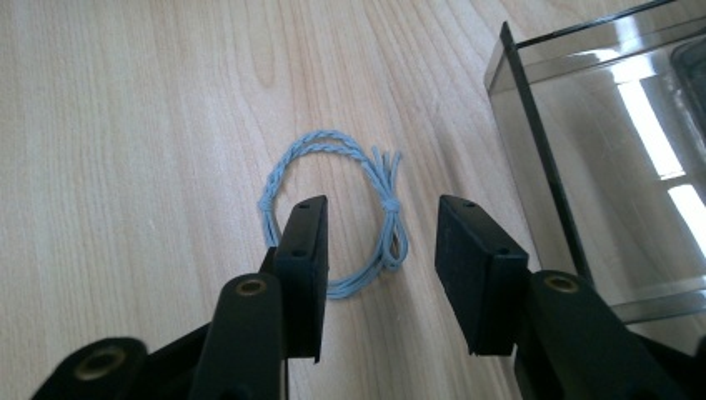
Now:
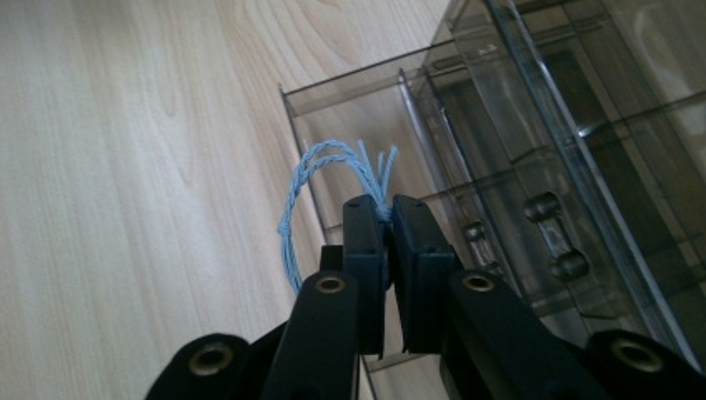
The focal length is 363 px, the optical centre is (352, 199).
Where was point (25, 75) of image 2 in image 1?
[69, 24]
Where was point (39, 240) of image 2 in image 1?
[73, 273]
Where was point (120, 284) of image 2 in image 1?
hidden
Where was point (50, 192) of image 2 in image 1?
[92, 200]
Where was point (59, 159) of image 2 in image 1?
[106, 149]
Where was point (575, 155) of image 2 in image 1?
out of view
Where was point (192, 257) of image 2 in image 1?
hidden
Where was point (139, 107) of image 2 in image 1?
[220, 73]
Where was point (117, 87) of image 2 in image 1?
[191, 41]
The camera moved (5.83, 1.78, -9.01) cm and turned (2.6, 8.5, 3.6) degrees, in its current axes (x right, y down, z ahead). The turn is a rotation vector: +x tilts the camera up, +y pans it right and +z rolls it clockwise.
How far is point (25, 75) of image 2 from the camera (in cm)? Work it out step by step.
Same point in image 1: (69, 24)
Lens distortion: small
With the camera's turn undone = (69, 24) rotated by (-2.6, -8.5, -3.6) degrees = (-34, 42)
Parallax in x = -34 - 25 = -59 px
Pixels from centre = -34 - 352 = -386 px
Depth = (focal length * move right - pixels from centre * move ahead) / parallax = (363 * 5.83 - (-386) * (-9.01)) / (-59) = (2116.29 - 3477.86) / (-59) = -1361.57 / (-59) = 23.1 cm
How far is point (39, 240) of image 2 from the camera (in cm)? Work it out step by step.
Same point in image 1: (73, 273)
Lens distortion: small
With the camera's turn undone = (73, 273) rotated by (-2.6, -8.5, -3.6) degrees = (-22, 324)
Parallax in y = 324 - 240 = 84 px
Pixels from centre = 324 - 199 = 125 px
Depth = (focal length * move down - pixels from centre * move ahead) / parallax = (363 * 1.78 - 125 * (-9.01)) / 84 = (646.14 - (-1126.25)) / 84 = 1772.39 / 84 = 21.1 cm
